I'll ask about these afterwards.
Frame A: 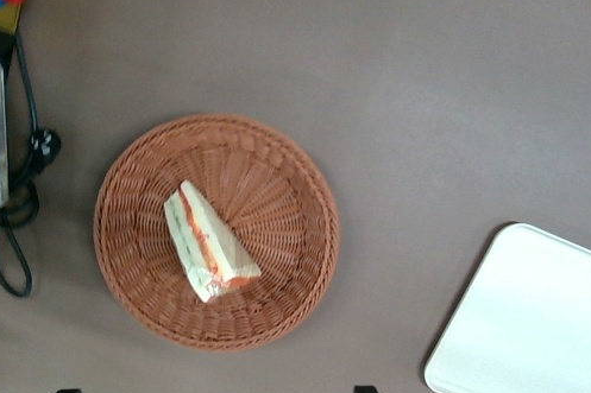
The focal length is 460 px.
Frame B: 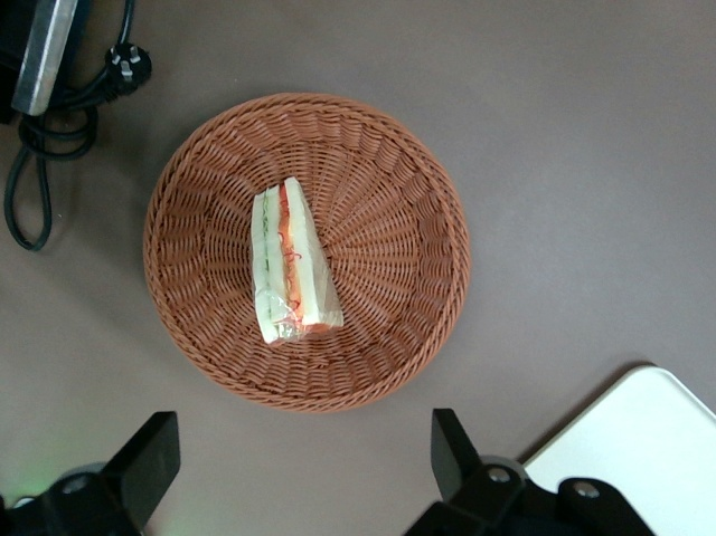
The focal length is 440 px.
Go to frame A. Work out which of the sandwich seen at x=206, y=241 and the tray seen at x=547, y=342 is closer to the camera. The sandwich, I think.
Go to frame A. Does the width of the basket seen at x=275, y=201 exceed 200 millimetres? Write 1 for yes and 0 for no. 1
